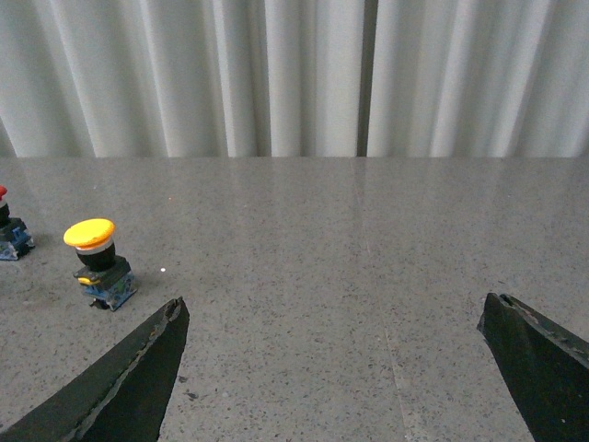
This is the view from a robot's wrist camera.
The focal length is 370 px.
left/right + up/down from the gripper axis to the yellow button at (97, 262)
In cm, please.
17.6 centimetres to the left and 11.2 centimetres down

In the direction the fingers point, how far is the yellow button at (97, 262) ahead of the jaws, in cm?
approximately 17.5 centimetres

